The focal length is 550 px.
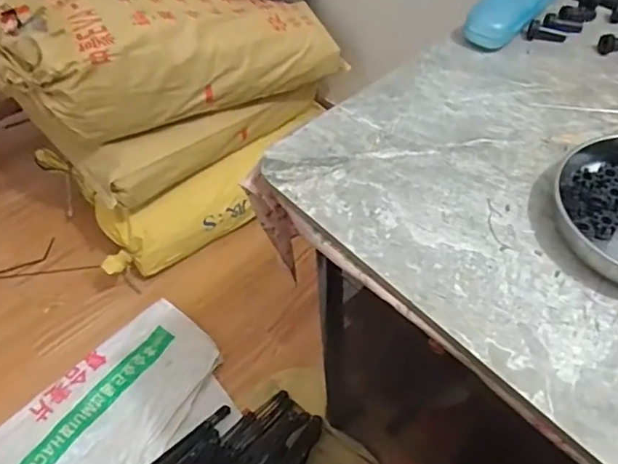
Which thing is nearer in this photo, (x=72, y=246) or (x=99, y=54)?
(x=99, y=54)

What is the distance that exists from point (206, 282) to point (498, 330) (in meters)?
1.03

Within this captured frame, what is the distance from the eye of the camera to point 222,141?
1217 millimetres

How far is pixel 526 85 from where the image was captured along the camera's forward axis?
50.4 cm

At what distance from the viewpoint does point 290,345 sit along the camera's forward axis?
1.19 metres

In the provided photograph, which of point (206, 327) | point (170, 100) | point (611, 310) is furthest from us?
point (206, 327)

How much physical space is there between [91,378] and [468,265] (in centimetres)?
99.2

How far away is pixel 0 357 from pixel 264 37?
2.938 feet

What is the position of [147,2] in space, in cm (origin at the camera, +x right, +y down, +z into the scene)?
(-31.1, -44.5, 106.5)

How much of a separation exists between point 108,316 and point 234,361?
0.34 metres

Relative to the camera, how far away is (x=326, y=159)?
0.46m

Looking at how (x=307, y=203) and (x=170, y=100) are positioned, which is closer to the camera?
(x=307, y=203)

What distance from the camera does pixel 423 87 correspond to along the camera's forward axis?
0.51 meters

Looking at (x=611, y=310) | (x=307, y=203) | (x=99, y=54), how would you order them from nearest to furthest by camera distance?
(x=611, y=310) < (x=307, y=203) < (x=99, y=54)

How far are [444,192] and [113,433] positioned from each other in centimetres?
92.7

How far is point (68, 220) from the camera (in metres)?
1.44

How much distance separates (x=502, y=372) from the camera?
337mm

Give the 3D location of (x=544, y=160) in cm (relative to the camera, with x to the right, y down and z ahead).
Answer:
(19.6, -6.0, 44.4)

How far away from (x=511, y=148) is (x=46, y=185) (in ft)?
4.29

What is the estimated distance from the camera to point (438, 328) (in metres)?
0.36

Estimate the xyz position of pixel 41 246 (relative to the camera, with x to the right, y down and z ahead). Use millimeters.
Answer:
(-670, 36, 1411)

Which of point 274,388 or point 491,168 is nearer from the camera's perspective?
point 491,168

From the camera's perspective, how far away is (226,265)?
51.74 inches
